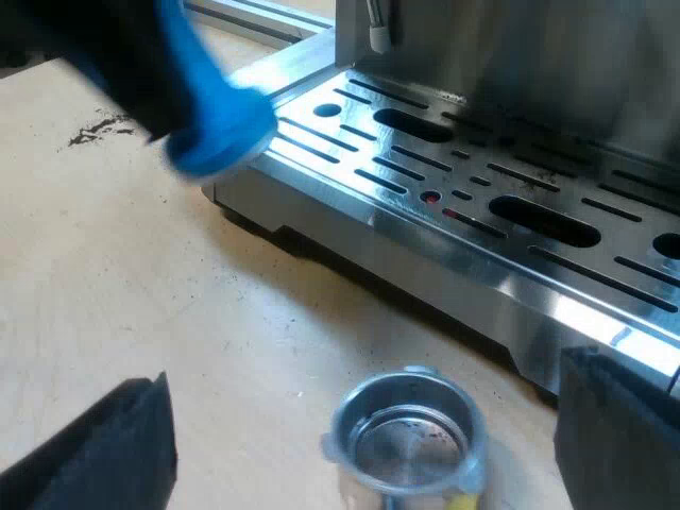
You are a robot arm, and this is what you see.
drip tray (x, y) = [478, 202]
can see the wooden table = Yes.
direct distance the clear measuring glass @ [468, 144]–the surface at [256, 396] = Not in this picture.
